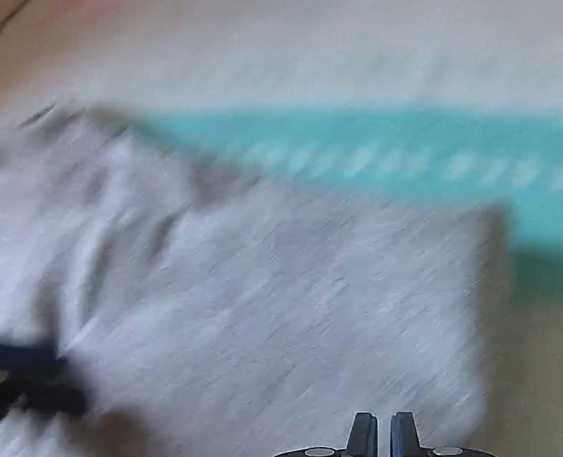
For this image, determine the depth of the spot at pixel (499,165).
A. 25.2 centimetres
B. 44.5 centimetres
A. 25.2 centimetres
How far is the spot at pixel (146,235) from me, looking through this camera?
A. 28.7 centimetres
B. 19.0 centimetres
A. 28.7 centimetres
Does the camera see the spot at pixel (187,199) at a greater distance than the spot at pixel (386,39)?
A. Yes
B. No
B. No
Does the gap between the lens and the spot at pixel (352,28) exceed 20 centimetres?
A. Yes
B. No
A. Yes
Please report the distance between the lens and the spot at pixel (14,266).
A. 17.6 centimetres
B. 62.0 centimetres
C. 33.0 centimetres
C. 33.0 centimetres
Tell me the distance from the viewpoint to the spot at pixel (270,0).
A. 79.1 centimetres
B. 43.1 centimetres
B. 43.1 centimetres
